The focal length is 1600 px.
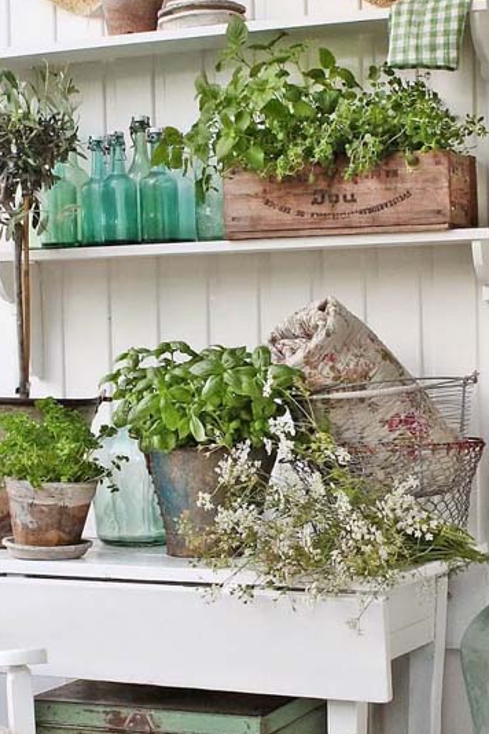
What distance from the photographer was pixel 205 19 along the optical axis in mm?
2992

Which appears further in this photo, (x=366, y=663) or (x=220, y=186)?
(x=220, y=186)

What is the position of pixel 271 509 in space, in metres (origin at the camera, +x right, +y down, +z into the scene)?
(0.04, 0.23, 2.63)

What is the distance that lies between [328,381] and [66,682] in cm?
101

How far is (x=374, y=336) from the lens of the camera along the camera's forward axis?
9.15 ft

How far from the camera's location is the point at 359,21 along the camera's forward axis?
2.90 meters

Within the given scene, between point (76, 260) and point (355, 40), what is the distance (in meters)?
0.72

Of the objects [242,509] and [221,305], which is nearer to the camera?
[242,509]

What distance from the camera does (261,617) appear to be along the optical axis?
2615mm

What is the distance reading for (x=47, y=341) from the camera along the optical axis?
3347 mm

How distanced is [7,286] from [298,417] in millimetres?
810

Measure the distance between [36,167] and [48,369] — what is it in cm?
47

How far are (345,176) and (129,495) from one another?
28.0 inches

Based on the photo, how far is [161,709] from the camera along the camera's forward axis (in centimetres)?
270

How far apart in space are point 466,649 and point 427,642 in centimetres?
15

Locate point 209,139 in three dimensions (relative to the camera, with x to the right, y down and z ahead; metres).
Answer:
(-0.06, -0.41, 2.90)

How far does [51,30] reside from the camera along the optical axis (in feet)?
11.0

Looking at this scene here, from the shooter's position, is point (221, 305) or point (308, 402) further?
point (221, 305)

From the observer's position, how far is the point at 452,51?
277 cm

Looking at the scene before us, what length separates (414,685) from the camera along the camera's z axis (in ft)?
9.49

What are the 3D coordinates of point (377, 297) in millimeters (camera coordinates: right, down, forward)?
(252, -131, 3054)
